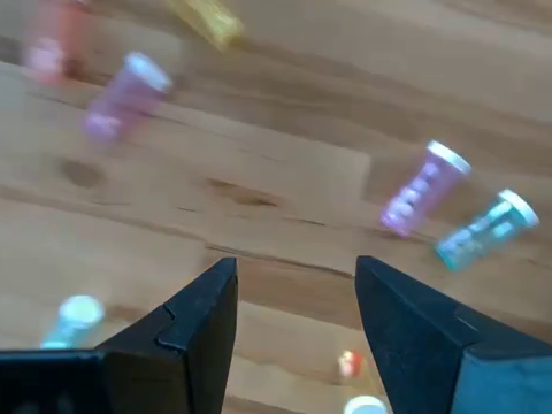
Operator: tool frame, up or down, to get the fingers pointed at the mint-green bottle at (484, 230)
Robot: down
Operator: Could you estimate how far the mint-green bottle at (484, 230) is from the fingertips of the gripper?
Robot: 8.6 inches
